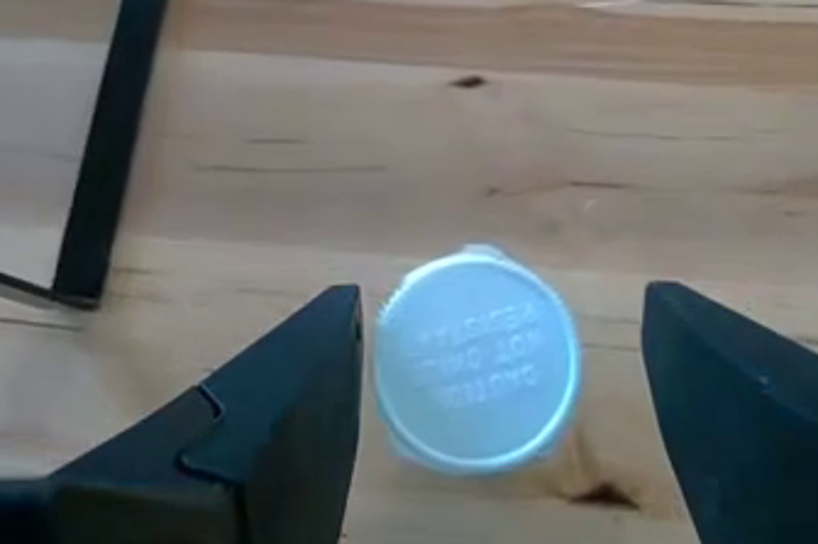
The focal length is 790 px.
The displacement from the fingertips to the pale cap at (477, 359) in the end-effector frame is 0.6 cm left, 0.0 cm down and 1.1 cm back.
